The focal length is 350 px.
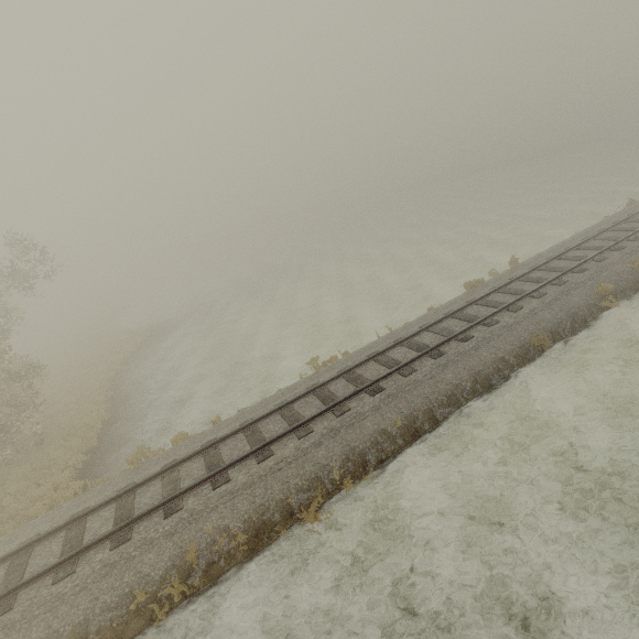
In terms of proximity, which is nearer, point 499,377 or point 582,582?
point 582,582

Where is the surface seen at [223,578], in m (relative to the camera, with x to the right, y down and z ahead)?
(-2.30, 6.20, 8.23)

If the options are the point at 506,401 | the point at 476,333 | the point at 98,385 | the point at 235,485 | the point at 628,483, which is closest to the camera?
the point at 628,483

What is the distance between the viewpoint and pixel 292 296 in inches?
1184

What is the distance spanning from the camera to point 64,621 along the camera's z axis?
7.79m

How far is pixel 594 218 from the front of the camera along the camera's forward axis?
83.9 ft

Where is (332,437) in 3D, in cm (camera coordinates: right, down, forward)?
(39, 364, 1068)

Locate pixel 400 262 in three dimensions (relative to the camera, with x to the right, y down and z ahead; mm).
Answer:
(7008, -4851, 30542)

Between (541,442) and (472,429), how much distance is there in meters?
1.82

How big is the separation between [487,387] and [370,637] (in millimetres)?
7722

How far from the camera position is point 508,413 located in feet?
35.9

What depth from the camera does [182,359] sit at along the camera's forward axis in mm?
23617

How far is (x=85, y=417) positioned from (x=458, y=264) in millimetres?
24919

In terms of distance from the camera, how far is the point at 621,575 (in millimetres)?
6307

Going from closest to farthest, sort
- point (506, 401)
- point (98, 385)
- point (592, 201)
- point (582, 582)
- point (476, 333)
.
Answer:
1. point (582, 582)
2. point (506, 401)
3. point (476, 333)
4. point (98, 385)
5. point (592, 201)

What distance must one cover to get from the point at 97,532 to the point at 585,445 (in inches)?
535

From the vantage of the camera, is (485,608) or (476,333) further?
(476,333)

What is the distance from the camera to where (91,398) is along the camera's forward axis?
818 inches

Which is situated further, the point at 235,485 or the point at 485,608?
the point at 235,485

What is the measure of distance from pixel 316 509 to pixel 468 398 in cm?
583
